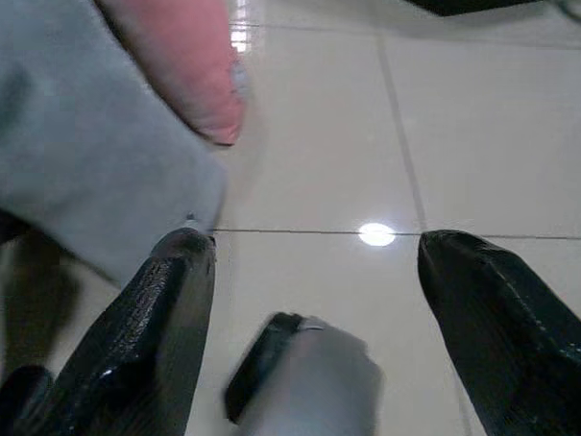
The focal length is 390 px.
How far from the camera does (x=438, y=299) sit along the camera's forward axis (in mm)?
95

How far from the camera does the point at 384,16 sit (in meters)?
0.858

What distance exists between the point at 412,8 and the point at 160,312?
3.285ft

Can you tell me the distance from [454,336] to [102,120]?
0.353 metres

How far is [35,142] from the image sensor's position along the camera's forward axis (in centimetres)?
31.0

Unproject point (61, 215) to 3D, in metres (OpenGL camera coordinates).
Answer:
(-0.212, 0.002, -0.360)

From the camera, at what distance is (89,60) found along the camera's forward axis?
0.334 metres

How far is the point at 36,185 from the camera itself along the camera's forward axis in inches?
12.91

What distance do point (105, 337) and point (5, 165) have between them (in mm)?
318

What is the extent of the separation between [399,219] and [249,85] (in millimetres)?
371

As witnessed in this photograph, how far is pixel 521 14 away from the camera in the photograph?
90.4 cm

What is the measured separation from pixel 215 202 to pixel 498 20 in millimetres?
799

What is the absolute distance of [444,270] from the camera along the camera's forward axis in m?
0.089

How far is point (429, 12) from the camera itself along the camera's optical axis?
0.878 meters

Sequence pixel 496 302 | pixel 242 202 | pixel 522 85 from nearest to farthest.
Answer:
pixel 496 302 → pixel 242 202 → pixel 522 85

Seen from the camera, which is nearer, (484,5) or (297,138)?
(297,138)

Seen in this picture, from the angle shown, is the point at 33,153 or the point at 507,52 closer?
the point at 33,153

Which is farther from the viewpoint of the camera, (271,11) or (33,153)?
(271,11)

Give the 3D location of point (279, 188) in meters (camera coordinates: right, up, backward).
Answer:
(-0.017, 0.048, -0.632)

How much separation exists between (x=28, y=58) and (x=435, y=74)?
716 mm

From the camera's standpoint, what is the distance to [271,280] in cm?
55.4

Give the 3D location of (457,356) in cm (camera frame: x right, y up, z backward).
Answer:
(3.7, -3.0, -8.6)

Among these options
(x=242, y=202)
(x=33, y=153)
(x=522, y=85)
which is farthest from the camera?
(x=522, y=85)
